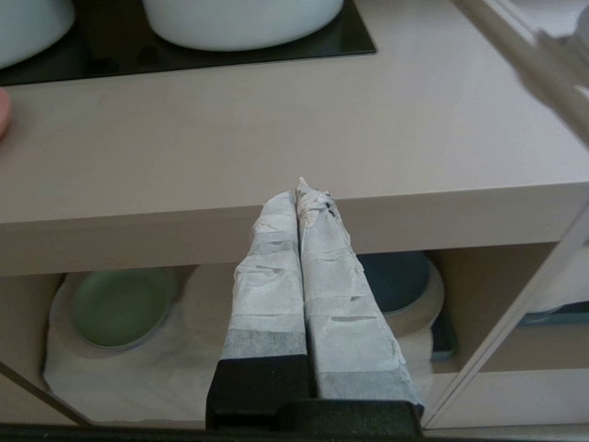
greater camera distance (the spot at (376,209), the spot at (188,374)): the spot at (188,374)
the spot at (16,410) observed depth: 71.3 cm
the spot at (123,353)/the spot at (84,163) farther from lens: the spot at (123,353)
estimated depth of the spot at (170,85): 48.9 cm
